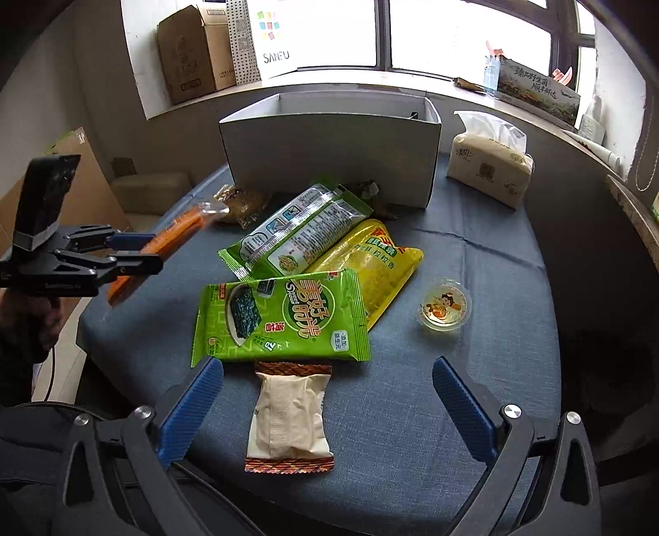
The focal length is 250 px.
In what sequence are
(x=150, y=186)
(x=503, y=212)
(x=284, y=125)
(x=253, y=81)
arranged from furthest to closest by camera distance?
(x=150, y=186) → (x=253, y=81) → (x=503, y=212) → (x=284, y=125)

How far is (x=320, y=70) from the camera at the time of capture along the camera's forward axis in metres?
0.77

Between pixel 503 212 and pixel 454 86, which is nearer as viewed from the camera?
pixel 503 212

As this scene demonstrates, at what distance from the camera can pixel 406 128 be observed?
23.2 centimetres

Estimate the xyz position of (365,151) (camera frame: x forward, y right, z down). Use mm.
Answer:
(270, 49, -160)

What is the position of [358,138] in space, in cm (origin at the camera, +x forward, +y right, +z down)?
(25.9, 4.0, -17.2)

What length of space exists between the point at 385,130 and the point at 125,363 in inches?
15.02

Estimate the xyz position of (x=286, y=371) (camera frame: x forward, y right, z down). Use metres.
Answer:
(0.177, -0.028, 0.063)

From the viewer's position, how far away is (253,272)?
0.24m

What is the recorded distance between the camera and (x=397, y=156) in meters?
0.26

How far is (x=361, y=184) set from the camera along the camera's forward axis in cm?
29.3

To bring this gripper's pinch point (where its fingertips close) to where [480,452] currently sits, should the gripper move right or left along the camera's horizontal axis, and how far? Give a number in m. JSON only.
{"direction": "right", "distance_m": 0.051}

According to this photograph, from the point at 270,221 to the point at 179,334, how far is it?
0.483 ft

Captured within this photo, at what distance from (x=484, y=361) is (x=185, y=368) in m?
0.26

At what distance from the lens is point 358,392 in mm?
177

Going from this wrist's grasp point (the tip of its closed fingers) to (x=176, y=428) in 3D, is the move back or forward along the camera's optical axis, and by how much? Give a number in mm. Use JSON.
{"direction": "back", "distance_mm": 65}

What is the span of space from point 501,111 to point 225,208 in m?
0.53

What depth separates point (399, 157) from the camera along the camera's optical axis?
10.39 inches

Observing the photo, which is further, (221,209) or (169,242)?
(221,209)

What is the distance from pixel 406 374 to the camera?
182 mm

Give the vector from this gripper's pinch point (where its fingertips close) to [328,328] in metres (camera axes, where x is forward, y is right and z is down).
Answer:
(0.059, 0.002, -0.004)

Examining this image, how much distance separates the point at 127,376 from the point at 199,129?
28.74 inches

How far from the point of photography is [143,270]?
0.18 m

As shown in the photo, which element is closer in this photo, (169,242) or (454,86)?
(169,242)

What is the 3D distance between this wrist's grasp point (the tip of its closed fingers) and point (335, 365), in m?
0.07

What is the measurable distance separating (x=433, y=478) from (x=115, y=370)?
1.021ft

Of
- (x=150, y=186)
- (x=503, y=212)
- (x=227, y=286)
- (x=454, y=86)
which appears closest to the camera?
(x=227, y=286)
